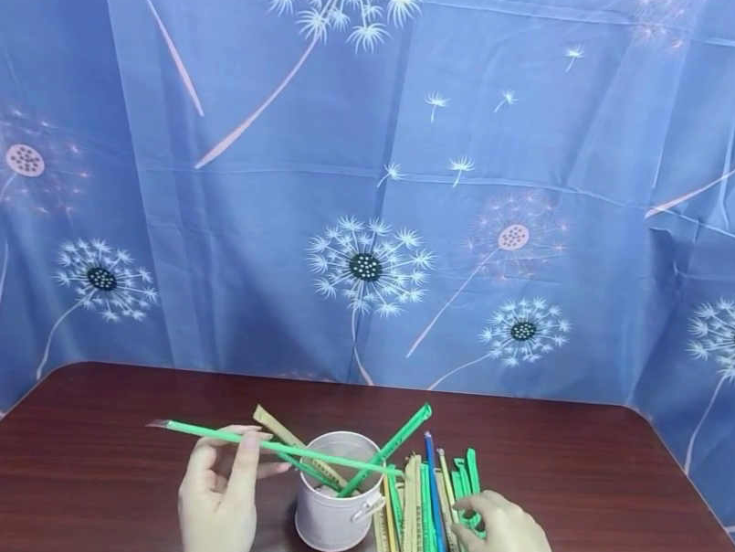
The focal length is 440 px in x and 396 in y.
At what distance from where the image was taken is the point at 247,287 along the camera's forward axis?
2.043 feet

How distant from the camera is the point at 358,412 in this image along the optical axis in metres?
0.66

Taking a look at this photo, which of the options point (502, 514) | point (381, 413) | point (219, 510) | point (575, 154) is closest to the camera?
point (219, 510)

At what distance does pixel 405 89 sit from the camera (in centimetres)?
47.0

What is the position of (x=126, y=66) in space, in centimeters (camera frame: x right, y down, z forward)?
(-23.9, -23.2, 46.5)

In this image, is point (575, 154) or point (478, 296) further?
point (478, 296)

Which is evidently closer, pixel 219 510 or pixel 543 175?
pixel 219 510

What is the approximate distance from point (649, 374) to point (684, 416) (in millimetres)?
86

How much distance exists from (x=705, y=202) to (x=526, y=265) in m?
0.25

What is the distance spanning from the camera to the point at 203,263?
1.981ft

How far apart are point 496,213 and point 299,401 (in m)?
0.43

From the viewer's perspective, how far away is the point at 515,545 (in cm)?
39.1

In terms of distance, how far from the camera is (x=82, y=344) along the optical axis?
69.0cm

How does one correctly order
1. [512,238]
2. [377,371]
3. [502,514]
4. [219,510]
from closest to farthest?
[219,510]
[502,514]
[512,238]
[377,371]

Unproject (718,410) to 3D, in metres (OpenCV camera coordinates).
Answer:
(0.525, 0.224, 0.605)

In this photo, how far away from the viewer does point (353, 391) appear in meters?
0.73

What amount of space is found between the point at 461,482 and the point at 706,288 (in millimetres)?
449

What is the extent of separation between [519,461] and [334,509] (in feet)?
1.02

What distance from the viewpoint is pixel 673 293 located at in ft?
1.99

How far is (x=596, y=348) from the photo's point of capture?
2.226 ft

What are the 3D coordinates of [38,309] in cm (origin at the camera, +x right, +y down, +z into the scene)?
(-46.3, 5.3, 65.6)

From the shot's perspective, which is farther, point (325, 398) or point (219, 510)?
point (325, 398)

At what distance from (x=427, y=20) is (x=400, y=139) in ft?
0.42
